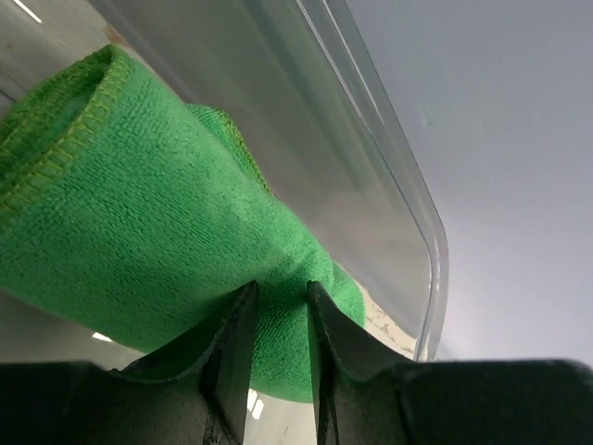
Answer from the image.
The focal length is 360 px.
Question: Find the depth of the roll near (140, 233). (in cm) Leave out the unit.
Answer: 9.6

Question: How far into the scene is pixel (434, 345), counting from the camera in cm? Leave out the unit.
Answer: 21.3

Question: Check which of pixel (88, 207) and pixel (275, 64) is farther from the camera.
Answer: pixel (275, 64)

